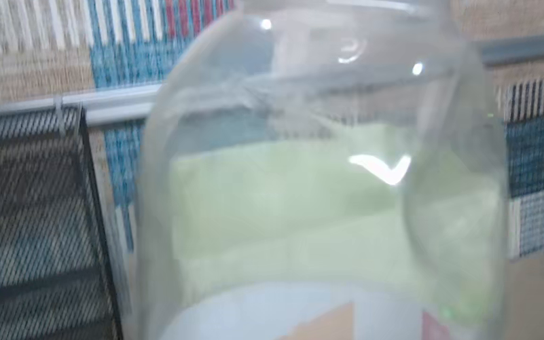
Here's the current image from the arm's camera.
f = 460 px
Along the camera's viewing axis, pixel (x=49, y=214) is 0.560 metres out.
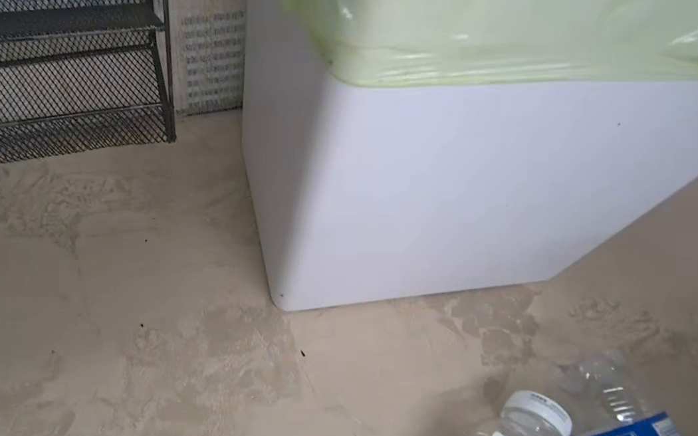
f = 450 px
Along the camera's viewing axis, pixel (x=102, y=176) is 0.407 metres out.
